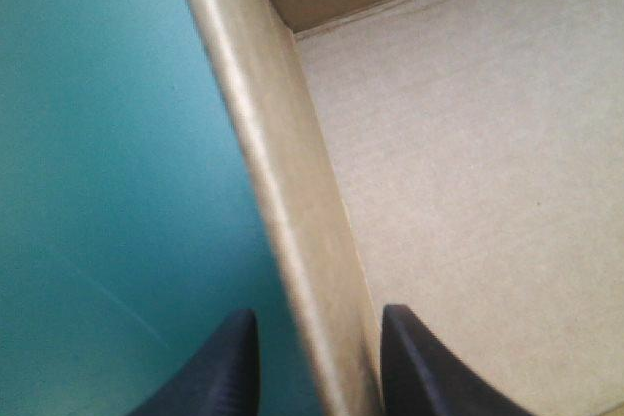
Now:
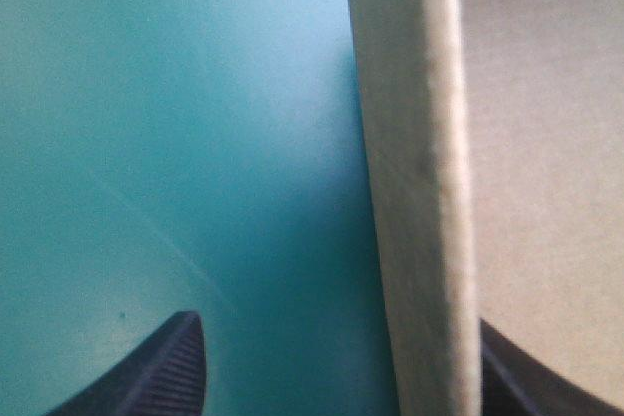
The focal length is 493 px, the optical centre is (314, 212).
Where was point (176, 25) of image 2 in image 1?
[116, 135]
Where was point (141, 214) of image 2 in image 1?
[94, 274]
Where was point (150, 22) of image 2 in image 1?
[96, 135]
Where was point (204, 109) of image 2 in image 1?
[139, 192]
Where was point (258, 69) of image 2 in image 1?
[177, 161]
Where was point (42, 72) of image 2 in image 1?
[15, 176]
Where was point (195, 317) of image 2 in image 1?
on the gripper
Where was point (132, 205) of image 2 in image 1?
[86, 268]
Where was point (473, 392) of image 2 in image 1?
moved
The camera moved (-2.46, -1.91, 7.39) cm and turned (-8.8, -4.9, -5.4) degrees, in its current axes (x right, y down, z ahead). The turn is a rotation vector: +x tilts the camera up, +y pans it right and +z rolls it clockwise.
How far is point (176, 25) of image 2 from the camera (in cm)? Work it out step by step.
Same point in image 1: (116, 135)
Lens distortion: small
Without the rotation = (116, 135) rotated by (8.8, 4.9, 5.4) degrees = (168, 42)
Disparity in y = 42 - 25 = 17 px
Pixels from centre = 42 - 212 = -170 px
Depth = (focal length * move down - pixels from centre * move ahead) / disparity = (493 * (-1.91) - (-170) * 7.39) / 17 = (-941.63 - (-1256.3)) / 17 = 314.67 / 17 = 18.5 cm
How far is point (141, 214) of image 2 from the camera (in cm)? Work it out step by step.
Same point in image 1: (94, 274)
Lens distortion: small
Without the rotation = (94, 274) rotated by (8.8, 4.9, 5.4) degrees = (143, 179)
Disparity in y = 179 - 214 = -35 px
Pixels from centre = 179 - 212 = -33 px
Depth = (focal length * move down - pixels from centre * move ahead) / disparity = (493 * (-1.91) - (-33) * 7.39) / (-35) = (-941.63 - (-243.87)) / (-35) = -697.76 / (-35) = 19.9 cm
